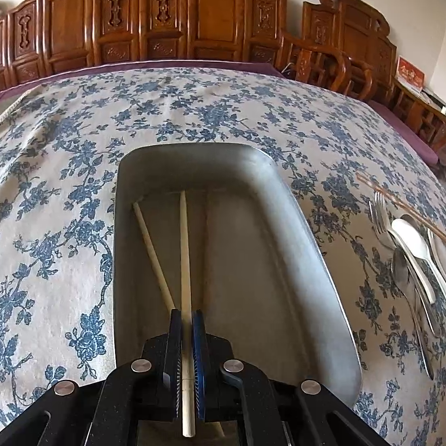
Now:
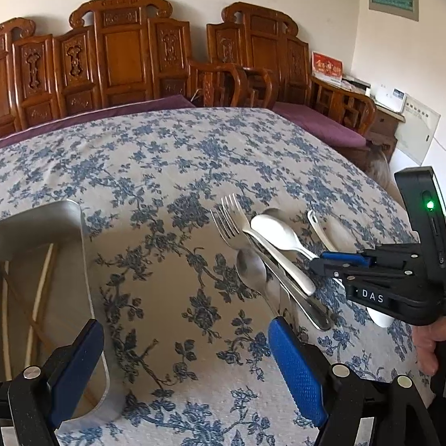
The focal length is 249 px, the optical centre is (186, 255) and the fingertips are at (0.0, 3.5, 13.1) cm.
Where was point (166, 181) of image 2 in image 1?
[311, 154]
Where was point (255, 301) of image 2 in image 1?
[400, 300]
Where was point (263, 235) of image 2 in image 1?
[402, 238]
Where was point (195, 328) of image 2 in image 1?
[365, 318]
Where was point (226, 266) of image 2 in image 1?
[380, 261]
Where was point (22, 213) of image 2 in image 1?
[179, 146]
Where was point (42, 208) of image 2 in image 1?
[208, 146]
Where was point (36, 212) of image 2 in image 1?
[200, 148]
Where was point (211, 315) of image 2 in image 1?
[375, 308]
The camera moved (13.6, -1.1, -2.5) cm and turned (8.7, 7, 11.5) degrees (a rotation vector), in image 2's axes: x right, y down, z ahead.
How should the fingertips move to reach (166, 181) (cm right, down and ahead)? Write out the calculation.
Match in image 1: (311, 154)
Lens distortion: too large to triangulate
Estimated depth ≈ 35.1 cm
Right of the camera ≈ -3.1 cm
Down from the camera ≈ -10.9 cm
Offset = (right, down, depth) − fingertips = (-3.1, -10.9, 35.1) − (0.0, 3.5, 13.1) = (-3.1, -14.4, 22.0) cm
Between the fingers? no
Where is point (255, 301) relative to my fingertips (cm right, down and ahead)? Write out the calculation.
Match in image 1: (400, 300)
Lens distortion: too large to triangulate
Estimated depth ≈ 22.2 cm
Right of the camera ≈ 6.3 cm
Down from the camera ≈ 4.2 cm
Offset = (right, down, depth) − fingertips = (6.3, 4.2, 22.2) − (0.0, 3.5, 13.1) = (6.3, 0.7, 9.1) cm
Between the fingers? no
